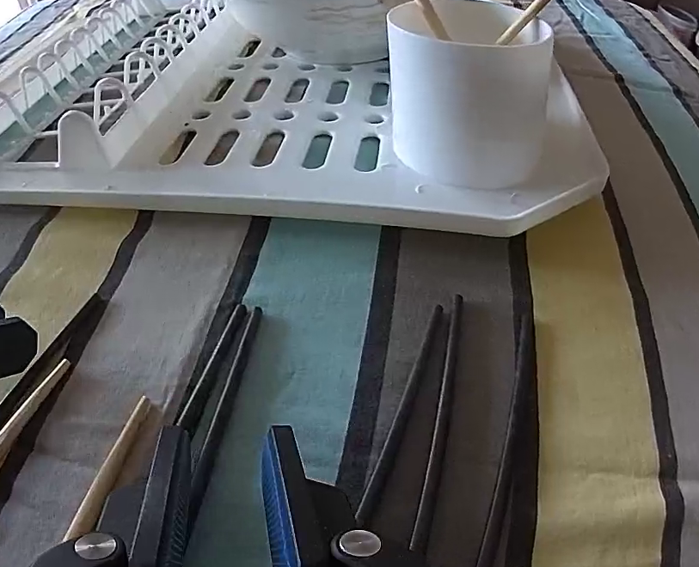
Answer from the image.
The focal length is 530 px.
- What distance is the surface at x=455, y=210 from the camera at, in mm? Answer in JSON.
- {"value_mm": 193}
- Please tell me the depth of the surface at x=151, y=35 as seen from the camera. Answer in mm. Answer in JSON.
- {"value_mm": 365}
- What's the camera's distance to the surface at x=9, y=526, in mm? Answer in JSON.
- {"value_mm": 121}
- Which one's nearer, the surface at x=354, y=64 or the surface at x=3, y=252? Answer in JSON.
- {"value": "surface at x=3, y=252"}
